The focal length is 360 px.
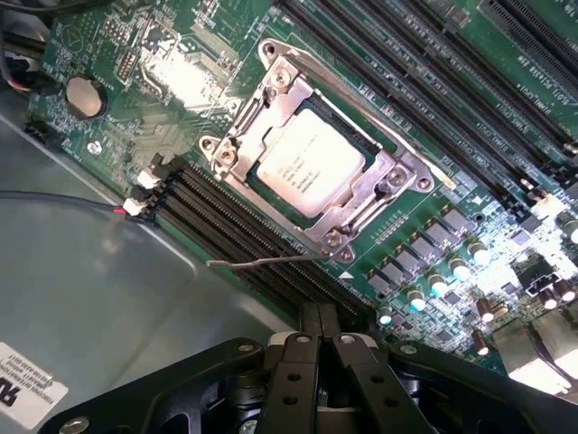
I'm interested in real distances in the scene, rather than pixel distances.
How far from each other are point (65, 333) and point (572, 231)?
224mm

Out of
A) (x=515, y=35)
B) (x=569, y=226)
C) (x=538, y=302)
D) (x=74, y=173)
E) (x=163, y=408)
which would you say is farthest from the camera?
(x=74, y=173)

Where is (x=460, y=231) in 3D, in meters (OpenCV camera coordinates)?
(0.085, 0.005, 0.175)

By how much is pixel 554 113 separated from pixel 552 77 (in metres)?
0.01

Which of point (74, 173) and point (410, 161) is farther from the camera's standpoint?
point (74, 173)

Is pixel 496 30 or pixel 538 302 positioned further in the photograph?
pixel 538 302

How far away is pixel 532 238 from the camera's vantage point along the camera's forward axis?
17.0cm

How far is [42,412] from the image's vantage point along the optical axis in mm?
122

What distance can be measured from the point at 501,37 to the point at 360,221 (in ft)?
0.32

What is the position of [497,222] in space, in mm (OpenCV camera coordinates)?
(101, 1, 171)

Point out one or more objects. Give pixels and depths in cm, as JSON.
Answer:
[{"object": "metal-framed socket", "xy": [388, 185], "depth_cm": 17.1}, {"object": "green motherboard", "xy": [425, 117], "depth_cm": 15.5}, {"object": "cpu", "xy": [306, 169], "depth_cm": 17.2}]

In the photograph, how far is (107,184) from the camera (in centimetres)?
21.4

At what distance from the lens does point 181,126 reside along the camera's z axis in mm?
186

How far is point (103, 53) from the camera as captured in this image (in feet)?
0.59

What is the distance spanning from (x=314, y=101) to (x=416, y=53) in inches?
1.83

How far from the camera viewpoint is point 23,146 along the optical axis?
0.645 feet

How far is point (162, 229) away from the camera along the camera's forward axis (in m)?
0.21

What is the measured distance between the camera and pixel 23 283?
14.7 centimetres
